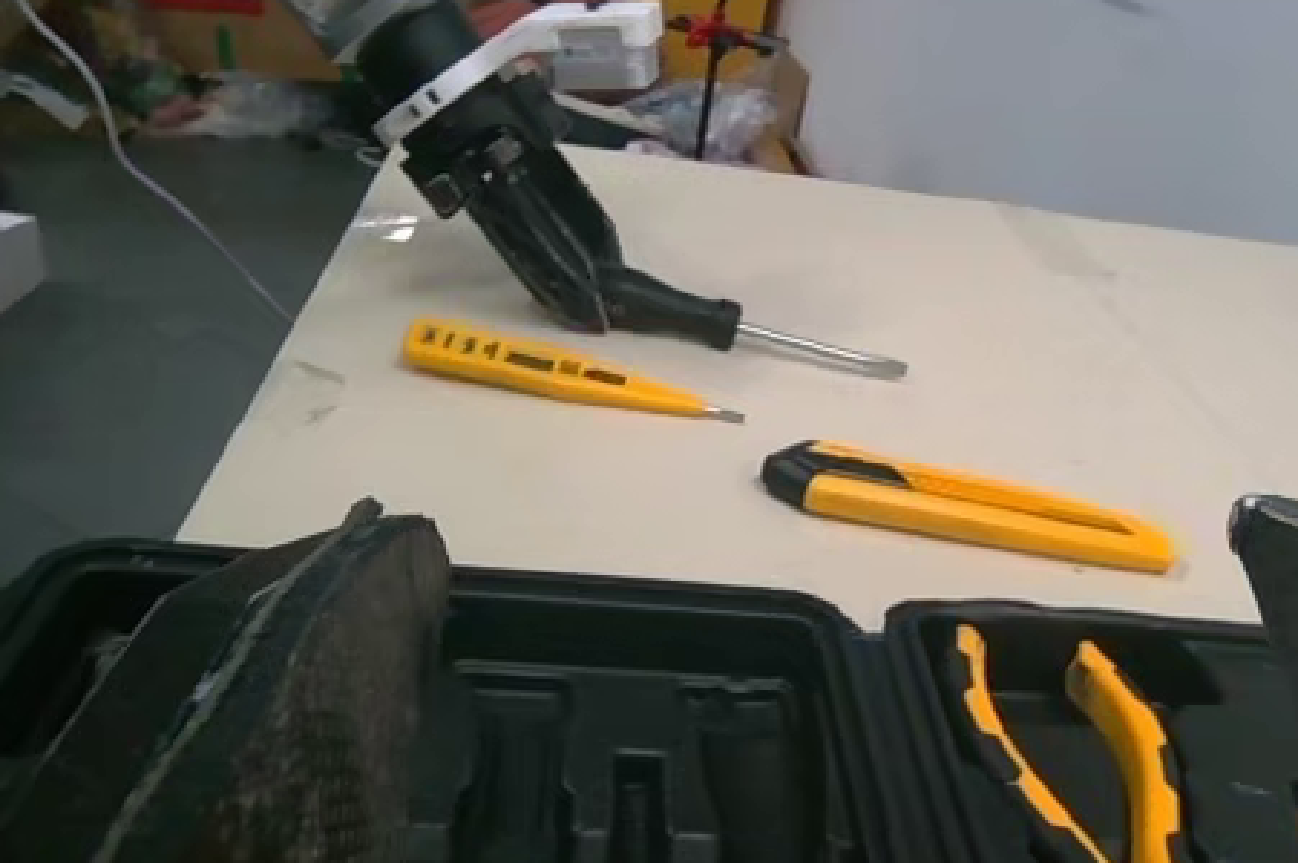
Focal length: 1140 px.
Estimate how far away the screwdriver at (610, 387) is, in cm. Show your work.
Real size: about 12.6 cm
Endpoints: (404, 336), (739, 420)
Size in pixels = sqrt((739 - 404)^2 + (420 - 336)^2) = 345 px
Depth = focal length * real size / size in pixels = 1140 * 12.6 / 345 = 41.6 cm
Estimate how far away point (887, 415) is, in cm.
45.2
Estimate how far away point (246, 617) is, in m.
0.071
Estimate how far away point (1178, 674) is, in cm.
29.4
